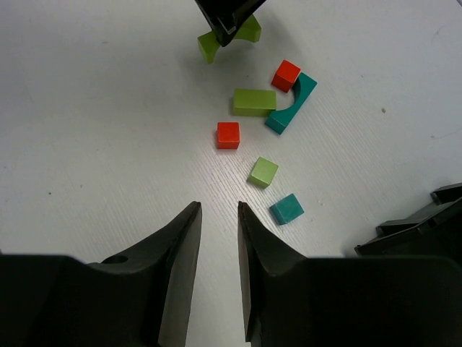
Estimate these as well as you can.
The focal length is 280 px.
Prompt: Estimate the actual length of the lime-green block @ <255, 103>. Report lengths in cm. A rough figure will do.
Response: 5

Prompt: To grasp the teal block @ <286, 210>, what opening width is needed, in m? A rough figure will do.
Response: 0.03

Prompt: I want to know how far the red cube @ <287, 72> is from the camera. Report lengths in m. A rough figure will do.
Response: 0.35

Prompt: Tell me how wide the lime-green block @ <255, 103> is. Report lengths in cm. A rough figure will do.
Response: 3

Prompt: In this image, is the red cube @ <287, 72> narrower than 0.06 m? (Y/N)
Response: Y.

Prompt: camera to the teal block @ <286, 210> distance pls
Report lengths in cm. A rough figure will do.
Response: 31

